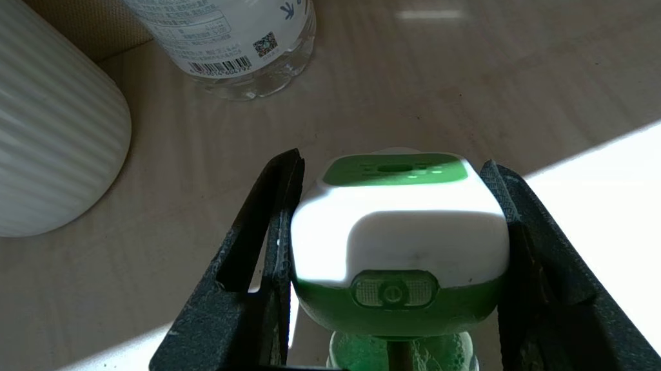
Query: The surface at column 108, row 12 or the surface at column 54, row 158: which one is nearer the camera?
Result: the surface at column 54, row 158
Query: The surface at column 302, row 123 or the surface at column 247, row 27: which one is nearer the camera?
Result: the surface at column 247, row 27
Query: The surface at column 564, row 163 or the surface at column 399, row 209: which one is nearer the camera?
Result: the surface at column 399, row 209
